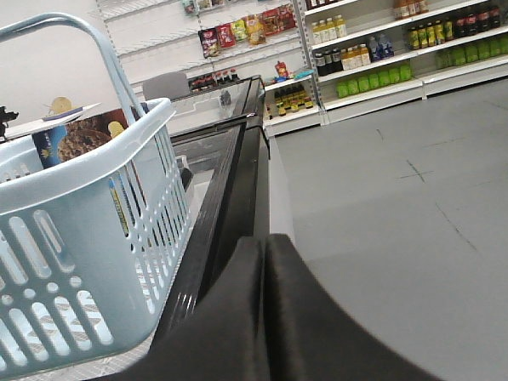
Question: Work out how the tool tip must move in its own frame to touch the basket handle at (18, 31).
A. 20cm right, then 4cm up, then 27cm forward B. 20cm left, then 4cm up, then 27cm forward C. 20cm right, then 4cm down, then 27cm forward D. 20cm left, then 4cm down, then 27cm forward
Answer: B

